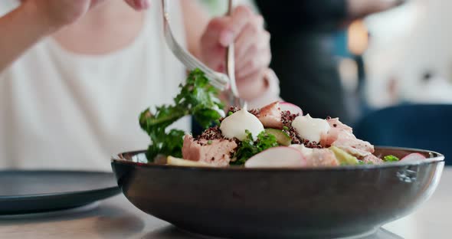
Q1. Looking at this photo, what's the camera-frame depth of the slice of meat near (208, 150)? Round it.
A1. Roughly 49 cm.

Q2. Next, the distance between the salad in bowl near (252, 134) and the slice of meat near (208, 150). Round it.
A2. Estimated: 3 cm.

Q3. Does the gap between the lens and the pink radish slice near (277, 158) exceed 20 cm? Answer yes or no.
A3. Yes

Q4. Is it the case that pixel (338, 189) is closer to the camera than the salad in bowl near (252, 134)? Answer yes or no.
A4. Yes

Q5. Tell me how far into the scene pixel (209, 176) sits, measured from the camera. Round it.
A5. 43 cm.

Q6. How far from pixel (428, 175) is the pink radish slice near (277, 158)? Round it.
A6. Looks like 9 cm.

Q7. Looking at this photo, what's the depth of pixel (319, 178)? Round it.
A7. 42 cm, roughly.

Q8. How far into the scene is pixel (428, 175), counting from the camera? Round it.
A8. The depth is 46 cm.

